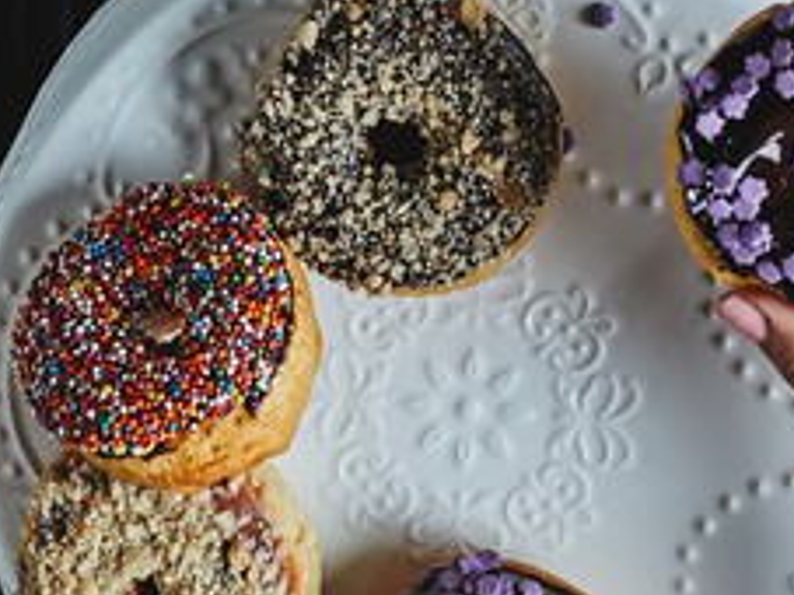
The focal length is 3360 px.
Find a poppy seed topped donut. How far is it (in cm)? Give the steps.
Pixel: (403, 138)
Endpoints: (299, 22), (512, 253)
Size in pixels = sqrt((512 - 299)^2 + (253 - 22)^2) = 314 px
Actual size: about 8.0 cm
Distance = focal length * actual size / size in pixels = 3360 * 8.0 / 314 = 85.6 cm
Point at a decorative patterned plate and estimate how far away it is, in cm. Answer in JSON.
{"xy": [498, 369], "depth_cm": 86.9}
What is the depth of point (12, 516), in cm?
89.1
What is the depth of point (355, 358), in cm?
87.9
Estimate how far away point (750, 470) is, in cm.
87.2
